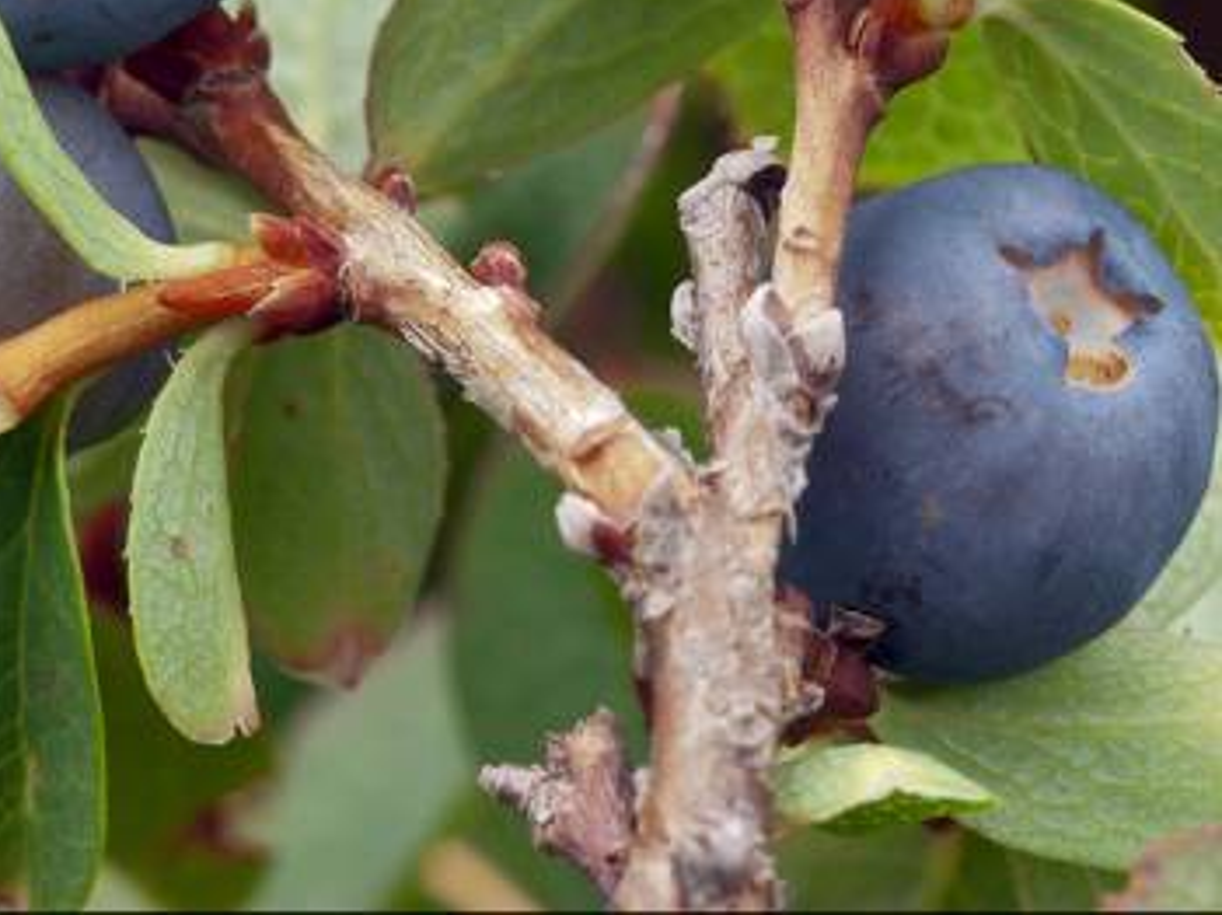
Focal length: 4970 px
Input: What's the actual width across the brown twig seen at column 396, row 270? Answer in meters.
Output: 0.002 metres
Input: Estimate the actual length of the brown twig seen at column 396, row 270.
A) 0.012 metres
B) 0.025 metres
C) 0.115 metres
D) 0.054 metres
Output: A
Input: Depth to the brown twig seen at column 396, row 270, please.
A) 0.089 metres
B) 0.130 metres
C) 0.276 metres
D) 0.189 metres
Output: A
